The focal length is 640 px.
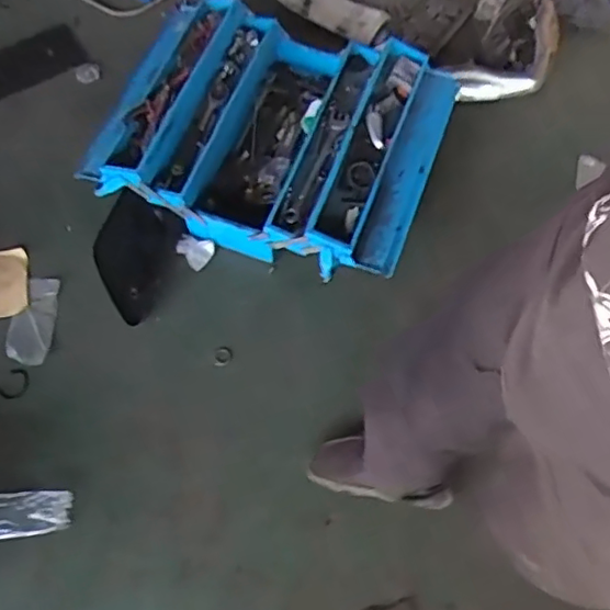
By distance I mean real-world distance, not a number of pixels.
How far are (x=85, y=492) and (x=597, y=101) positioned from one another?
1365 mm

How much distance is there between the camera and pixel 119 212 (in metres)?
1.32

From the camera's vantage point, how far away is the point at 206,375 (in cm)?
127.8

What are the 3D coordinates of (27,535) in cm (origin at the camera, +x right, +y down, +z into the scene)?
(-48.6, 40.5, 110.8)

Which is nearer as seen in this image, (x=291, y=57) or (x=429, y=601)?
(x=429, y=601)

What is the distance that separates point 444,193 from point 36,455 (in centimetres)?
94.1

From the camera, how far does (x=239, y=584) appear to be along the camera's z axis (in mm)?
1084

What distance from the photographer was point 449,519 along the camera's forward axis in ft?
3.68

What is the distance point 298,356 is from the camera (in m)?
1.29

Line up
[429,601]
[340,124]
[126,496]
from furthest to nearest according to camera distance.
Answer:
[340,124], [126,496], [429,601]

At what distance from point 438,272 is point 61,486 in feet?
2.72

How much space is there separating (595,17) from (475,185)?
1.848ft

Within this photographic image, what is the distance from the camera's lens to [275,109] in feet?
4.71

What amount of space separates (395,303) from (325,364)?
7.37 inches

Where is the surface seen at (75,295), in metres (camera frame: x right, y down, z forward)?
(-0.461, -0.018, 1.294)

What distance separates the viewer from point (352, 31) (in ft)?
5.22

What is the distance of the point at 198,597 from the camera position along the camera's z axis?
1068mm

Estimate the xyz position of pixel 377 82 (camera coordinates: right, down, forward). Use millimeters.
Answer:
(149, -452, 1340)

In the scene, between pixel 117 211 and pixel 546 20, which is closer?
pixel 117 211

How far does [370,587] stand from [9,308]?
86.5 cm

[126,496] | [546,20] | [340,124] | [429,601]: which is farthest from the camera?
[546,20]

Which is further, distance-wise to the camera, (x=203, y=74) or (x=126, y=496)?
(x=203, y=74)

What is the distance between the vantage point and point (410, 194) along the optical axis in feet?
4.24
